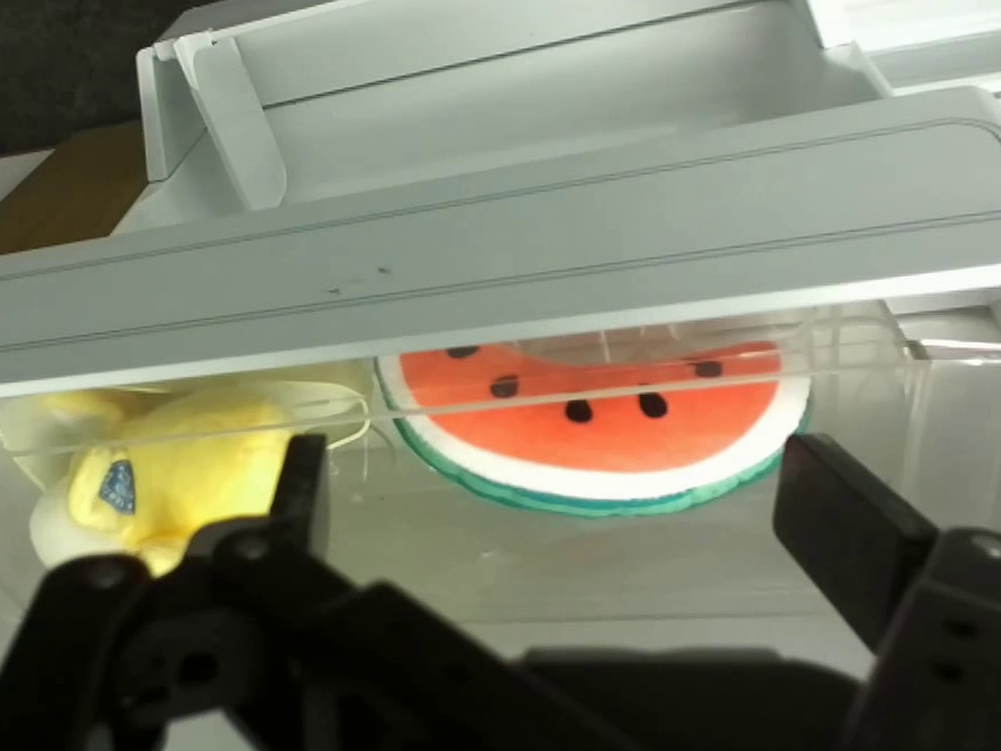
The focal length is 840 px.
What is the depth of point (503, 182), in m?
0.269
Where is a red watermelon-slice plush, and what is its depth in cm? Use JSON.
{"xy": [599, 451], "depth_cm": 25.2}
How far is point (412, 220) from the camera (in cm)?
26.6
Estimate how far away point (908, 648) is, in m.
0.088
